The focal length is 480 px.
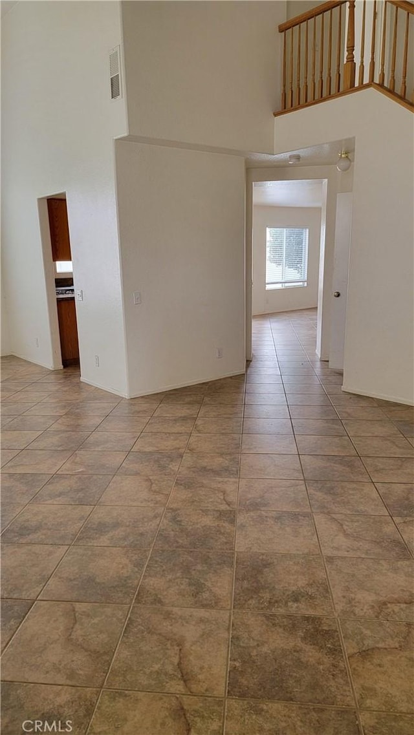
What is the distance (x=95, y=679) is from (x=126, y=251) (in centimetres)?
377

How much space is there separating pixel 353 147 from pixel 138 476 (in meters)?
4.10

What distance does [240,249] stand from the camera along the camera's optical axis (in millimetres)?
5695

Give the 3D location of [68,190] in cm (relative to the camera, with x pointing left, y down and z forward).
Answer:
(153, -197, 534)

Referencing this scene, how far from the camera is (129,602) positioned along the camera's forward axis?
7.03ft

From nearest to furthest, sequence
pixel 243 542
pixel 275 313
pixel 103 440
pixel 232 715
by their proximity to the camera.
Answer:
pixel 232 715
pixel 243 542
pixel 103 440
pixel 275 313

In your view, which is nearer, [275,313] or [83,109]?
[83,109]

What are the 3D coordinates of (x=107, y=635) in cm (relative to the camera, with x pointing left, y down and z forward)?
(40, 109, 195)

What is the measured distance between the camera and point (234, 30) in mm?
4910

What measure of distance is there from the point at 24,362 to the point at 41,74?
12.1ft

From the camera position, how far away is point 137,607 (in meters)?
2.10

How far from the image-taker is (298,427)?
4.22 m

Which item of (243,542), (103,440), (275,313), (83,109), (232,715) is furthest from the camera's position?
(275,313)

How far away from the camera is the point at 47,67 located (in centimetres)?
529

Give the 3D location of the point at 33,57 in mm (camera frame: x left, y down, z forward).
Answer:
(1982, -3550, 5516)

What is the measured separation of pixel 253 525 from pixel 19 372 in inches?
187

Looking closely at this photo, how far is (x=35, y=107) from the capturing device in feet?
18.6

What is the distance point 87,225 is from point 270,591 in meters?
4.19

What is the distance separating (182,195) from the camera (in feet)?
16.6

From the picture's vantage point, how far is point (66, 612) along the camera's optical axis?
2090mm

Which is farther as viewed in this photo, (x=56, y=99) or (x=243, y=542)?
(x=56, y=99)

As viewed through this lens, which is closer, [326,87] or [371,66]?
[371,66]

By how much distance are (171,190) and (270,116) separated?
151 cm
